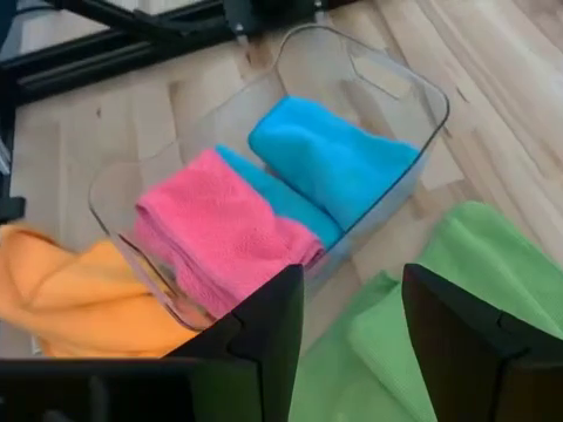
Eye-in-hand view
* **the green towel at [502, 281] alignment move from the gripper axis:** 13.9 centimeters right and 10.9 centimeters down
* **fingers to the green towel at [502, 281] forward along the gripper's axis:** 18.0 centimeters
